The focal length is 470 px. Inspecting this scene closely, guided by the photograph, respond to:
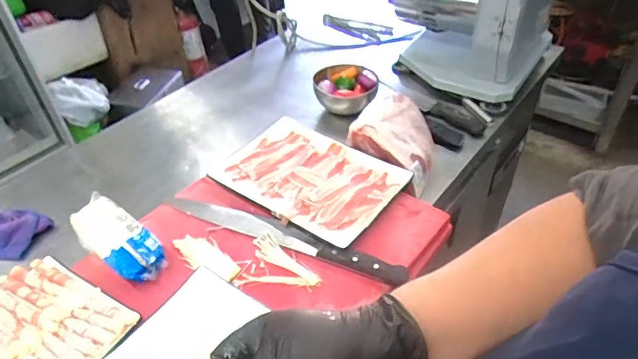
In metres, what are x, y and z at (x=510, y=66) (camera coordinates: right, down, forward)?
(0.510, -0.300, 1.243)

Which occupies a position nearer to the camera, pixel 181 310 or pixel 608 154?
pixel 181 310

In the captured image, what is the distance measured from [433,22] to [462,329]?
952mm

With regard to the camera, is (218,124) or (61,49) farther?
(61,49)

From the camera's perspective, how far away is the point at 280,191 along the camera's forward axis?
76.8 cm

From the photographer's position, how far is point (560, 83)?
201.4 centimetres

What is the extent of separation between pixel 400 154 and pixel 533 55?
67.6cm

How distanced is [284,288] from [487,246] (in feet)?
1.136

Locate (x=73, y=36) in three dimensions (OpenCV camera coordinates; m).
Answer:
(-1.101, -0.643, 2.081)

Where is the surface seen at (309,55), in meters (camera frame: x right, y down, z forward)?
(-0.027, -0.341, 1.281)

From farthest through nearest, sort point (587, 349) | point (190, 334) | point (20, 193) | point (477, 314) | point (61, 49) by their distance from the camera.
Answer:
1. point (61, 49)
2. point (20, 193)
3. point (190, 334)
4. point (477, 314)
5. point (587, 349)

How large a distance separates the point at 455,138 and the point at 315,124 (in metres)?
0.295

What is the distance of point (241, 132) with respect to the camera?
1030mm

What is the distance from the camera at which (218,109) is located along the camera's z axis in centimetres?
106.0

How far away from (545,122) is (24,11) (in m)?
2.263

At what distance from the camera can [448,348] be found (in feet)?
1.051

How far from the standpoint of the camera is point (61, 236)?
0.802m

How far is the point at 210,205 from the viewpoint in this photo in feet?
2.545

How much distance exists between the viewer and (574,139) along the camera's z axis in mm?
2089

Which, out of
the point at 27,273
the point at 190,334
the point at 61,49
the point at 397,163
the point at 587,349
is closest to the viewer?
the point at 587,349

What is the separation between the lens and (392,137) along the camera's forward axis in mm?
826

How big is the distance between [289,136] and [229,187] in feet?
0.536

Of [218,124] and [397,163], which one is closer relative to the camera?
[397,163]
